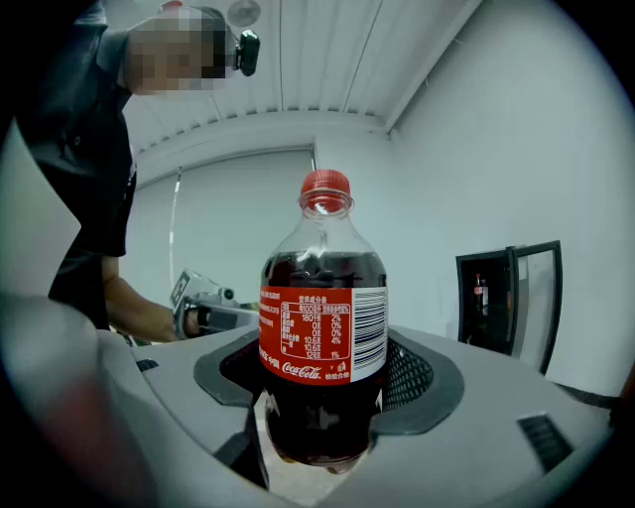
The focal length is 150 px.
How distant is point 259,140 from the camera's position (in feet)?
4.763

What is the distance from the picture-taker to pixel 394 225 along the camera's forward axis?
1471 millimetres

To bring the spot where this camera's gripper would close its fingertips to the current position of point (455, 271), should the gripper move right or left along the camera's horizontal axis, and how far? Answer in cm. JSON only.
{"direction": "right", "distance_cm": 125.2}

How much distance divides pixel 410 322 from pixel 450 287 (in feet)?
1.815

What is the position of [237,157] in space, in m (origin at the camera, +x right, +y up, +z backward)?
(-1.008, 1.165, -1.528)

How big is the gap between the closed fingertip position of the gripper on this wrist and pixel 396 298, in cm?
154.1

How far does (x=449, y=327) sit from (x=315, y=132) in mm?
2574

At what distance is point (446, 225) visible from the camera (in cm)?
115.6

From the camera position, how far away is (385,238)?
1.438 m

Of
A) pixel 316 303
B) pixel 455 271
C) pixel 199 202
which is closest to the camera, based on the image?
pixel 316 303

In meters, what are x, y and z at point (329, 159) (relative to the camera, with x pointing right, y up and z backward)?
(0.114, 1.028, -1.504)

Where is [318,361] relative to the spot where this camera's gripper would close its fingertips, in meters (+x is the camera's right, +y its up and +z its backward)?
(0.007, 0.004, 0.049)

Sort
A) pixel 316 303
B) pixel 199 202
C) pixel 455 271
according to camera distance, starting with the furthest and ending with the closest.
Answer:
1. pixel 199 202
2. pixel 455 271
3. pixel 316 303

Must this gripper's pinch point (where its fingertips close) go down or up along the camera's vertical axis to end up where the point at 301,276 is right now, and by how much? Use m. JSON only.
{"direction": "up", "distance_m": 0.042}

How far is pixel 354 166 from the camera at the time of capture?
152.6cm

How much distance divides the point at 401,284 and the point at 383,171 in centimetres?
129.4

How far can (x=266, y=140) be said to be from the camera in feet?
4.849

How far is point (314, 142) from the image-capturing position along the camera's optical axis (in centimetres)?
161.9

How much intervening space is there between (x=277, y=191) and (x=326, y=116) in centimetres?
113.0

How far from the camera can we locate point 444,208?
3.788ft

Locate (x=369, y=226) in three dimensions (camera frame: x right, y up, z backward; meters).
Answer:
(0.498, 0.251, -1.438)

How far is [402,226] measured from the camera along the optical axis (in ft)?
4.853

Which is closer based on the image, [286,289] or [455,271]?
[286,289]

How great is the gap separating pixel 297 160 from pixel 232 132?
818mm

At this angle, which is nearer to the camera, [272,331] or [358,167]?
[272,331]

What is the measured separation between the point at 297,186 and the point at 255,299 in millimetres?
1251

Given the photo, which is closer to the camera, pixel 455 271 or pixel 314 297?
pixel 314 297
